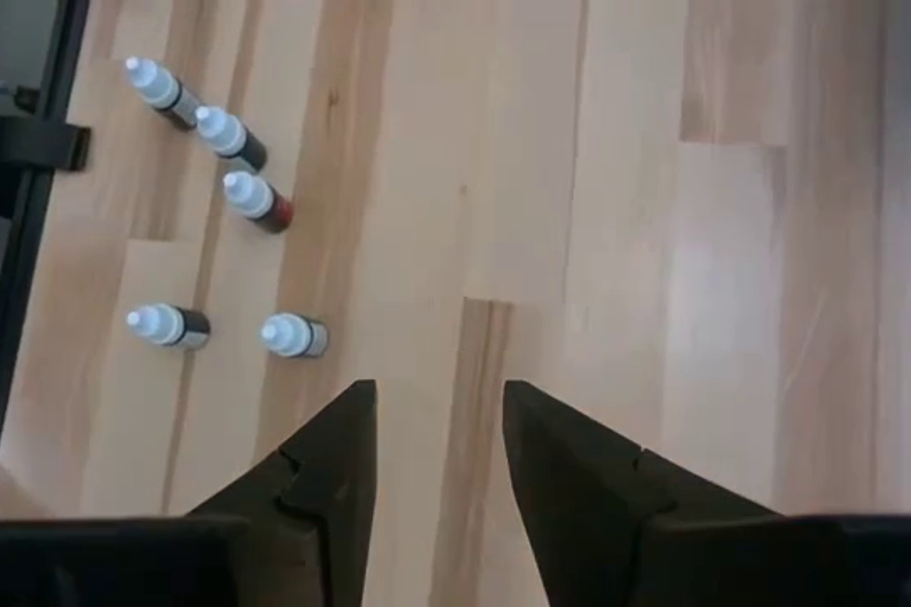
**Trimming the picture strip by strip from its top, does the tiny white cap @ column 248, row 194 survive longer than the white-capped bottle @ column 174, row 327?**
no

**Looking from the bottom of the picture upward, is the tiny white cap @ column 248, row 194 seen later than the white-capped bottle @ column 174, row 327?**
yes

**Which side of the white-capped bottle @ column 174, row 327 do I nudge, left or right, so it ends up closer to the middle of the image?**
left

